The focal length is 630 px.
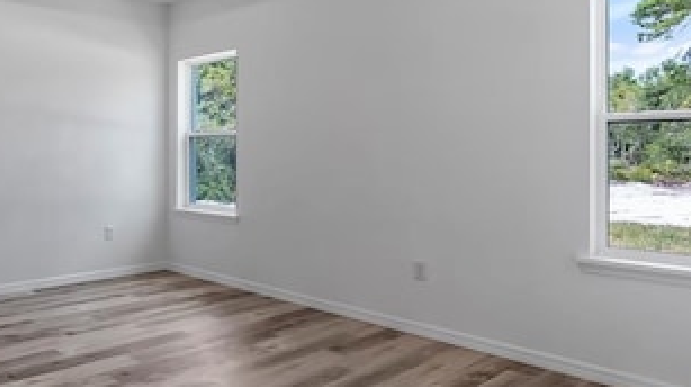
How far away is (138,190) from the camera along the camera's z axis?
237 inches

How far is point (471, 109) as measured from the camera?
4148mm

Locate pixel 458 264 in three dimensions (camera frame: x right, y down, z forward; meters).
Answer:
(0.67, 0.46, 4.22)

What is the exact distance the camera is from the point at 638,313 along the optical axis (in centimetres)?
357

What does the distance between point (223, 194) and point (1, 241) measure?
6.76ft

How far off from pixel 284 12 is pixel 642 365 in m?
3.48

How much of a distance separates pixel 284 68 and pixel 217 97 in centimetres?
113

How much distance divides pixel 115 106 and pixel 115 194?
0.84 metres

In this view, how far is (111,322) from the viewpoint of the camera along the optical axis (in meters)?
4.23

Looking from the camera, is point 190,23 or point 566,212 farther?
point 190,23

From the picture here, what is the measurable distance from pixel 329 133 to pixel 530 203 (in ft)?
5.27

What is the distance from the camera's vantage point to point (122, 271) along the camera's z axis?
19.3ft

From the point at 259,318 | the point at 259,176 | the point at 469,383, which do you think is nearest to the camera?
the point at 469,383

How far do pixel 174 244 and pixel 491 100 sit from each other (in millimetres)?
3568

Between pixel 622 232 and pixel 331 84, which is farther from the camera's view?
pixel 331 84

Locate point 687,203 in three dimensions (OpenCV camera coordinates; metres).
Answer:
(1.65, 0.06, 3.57)

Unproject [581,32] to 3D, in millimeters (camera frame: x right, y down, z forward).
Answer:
(1203, -843, 3743)

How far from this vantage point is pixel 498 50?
13.2 ft

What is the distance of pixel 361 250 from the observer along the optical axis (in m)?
4.70

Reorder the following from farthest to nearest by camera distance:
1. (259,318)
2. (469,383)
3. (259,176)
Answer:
1. (259,176)
2. (259,318)
3. (469,383)

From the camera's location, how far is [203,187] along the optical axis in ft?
20.4

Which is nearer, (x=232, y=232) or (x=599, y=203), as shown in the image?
(x=599, y=203)

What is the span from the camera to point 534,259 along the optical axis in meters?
3.91
